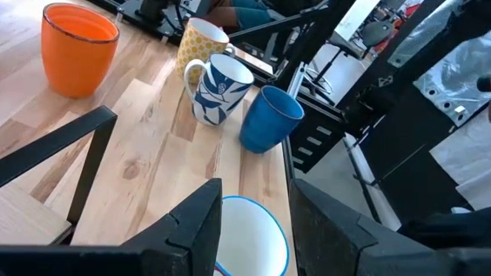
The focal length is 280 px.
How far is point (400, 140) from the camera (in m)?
2.42
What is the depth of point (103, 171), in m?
0.34
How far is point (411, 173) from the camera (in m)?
2.23
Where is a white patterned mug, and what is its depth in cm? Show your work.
Pixel: (227, 77)
Edge pixels: (192, 107), (234, 59)
Size in pixels = √((234 - 192)² + (107 - 59)²) = 64 px
True size ≈ 11.1 cm
Depth = focal length × true size / size in pixels = 280 × 11.1 / 64 = 48.6 cm
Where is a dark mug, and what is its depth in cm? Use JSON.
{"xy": [276, 111], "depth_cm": 45.1}
